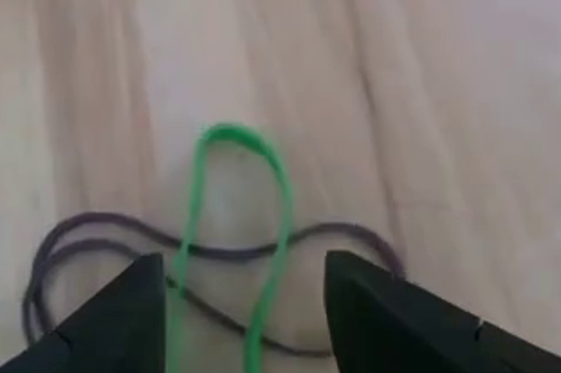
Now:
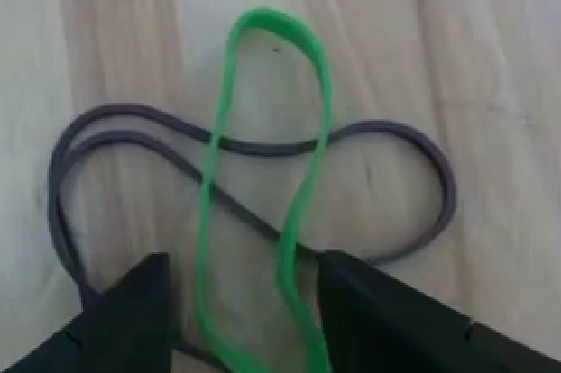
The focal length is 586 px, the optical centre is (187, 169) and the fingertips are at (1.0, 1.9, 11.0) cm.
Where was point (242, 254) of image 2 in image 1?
[209, 354]
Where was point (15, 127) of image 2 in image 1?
[1, 228]
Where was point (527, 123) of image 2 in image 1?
[472, 218]
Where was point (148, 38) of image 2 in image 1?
[126, 150]
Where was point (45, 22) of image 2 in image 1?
[32, 134]
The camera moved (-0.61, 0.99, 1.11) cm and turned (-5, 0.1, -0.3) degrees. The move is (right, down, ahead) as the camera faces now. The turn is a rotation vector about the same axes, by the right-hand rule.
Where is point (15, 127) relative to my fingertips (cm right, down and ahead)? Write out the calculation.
Same point in image 1: (1, 228)
Lens distortion: small
Without the rotation = (1, 228) rotated by (5, -0.1, 0.3) degrees = (1, 176)
Disparity in y = 176 − 127 = 49 px
Pixels from centre = 176 − 169 = 7 px
Depth = (focal length × move down − pixels from centre × move ahead) ÷ disparity = (586 × 0.99 − 7 × 1.11) ÷ 49 = (580.14 − 7.77) ÷ 49 = 572.37 ÷ 49 = 11.7 cm
Right of the camera = (x − centre x) × depth ÷ focal length = (15 − 187) × 11.7 ÷ 586 = -3.4 cm
Down from the camera = (y − centre y) × depth ÷ focal length = (127 − 169) × 11.7 ÷ 586 = -0.8 cm
From the fingertips = (right, down, depth) − fingertips = (-3.4, -0.8, 11.7) − (1.0, 1.9, 11.0) = (-4.4, -2.7, 0.7) cm
Would closing now pinch that exact spot? no
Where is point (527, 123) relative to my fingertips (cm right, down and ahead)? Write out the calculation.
Same point in image 1: (472, 218)
Lens distortion: small
Without the rotation = (472, 218) rotated by (5, -0.1, 0.3) degrees = (470, 168)
Disparity in x = 470 − 527 = -57 px
Pixels from centre = 470 − 187 = 283 px
Depth = (focal length × move right − pixels from centre × move ahead) ÷ disparity = (586 × (-0.61) − 283 × 1.11) ÷ (-57) = (-357.46 − 314.13) ÷ (-57) = -671.59 ÷ (-57) = 11.8 cm
Right of the camera = (x − centre x) × depth ÷ focal length = (527 − 187) × 11.8 ÷ 586 = 6.8 cm
Down from the camera = (y − centre y) × depth ÷ focal length = (123 − 169) × 11.8 ÷ 586 = -0.9 cm
From the fingertips = (right, down, depth) − fingertips = (6.8, -0.9, 11.8) − (1.0, 1.9, 11.0) = (5.8, -2.8, 0.8) cm
Would closing now pinch that exact spot? no
